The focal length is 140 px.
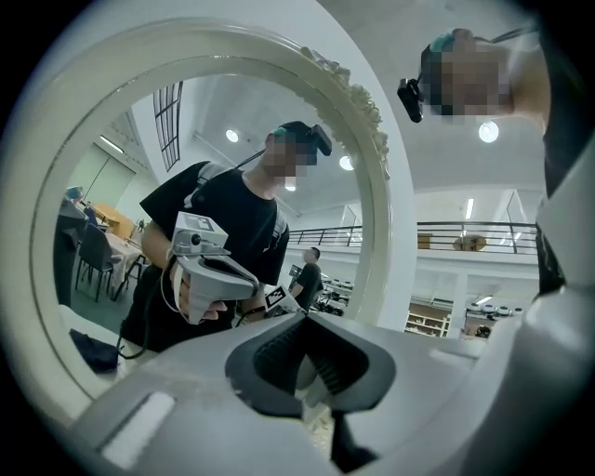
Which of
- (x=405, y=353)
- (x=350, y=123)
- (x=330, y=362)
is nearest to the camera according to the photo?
(x=405, y=353)

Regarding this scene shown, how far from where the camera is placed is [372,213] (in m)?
0.299

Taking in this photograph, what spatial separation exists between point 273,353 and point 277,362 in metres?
0.010

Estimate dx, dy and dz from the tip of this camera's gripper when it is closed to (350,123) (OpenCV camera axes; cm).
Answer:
(9.0, -28.8, 11.3)

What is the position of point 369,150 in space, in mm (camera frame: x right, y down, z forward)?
(146, -193, 250)

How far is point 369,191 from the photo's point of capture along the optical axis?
11.51 inches

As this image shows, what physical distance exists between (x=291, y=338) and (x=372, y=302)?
25.1 centimetres

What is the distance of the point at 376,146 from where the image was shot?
0.242 metres

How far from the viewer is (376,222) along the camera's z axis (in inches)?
11.62

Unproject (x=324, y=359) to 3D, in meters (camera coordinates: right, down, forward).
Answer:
(0.017, 0.081, 0.079)

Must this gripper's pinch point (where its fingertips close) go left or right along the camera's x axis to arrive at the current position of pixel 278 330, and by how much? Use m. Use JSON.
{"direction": "left", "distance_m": 0.022}

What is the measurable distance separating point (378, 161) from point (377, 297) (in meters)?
0.293

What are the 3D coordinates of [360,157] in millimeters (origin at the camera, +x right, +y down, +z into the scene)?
(131, -185, 270)

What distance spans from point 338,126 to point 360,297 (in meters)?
0.366

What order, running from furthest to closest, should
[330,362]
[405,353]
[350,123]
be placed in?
[350,123]
[330,362]
[405,353]

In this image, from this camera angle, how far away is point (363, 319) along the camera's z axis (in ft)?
0.862

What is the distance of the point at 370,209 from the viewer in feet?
0.985

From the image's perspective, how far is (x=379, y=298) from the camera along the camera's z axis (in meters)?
0.269

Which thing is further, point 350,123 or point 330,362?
point 350,123

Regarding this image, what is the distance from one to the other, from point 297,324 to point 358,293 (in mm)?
242

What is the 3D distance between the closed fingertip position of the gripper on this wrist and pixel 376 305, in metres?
0.237

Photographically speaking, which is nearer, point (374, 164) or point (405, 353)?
point (405, 353)

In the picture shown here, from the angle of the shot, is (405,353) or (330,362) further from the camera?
(330,362)

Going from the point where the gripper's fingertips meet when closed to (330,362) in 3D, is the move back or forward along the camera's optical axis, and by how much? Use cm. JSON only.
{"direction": "back", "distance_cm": 3.6}

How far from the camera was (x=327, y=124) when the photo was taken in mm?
243

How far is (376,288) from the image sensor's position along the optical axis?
0.274m

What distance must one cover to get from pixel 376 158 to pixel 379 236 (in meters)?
0.171
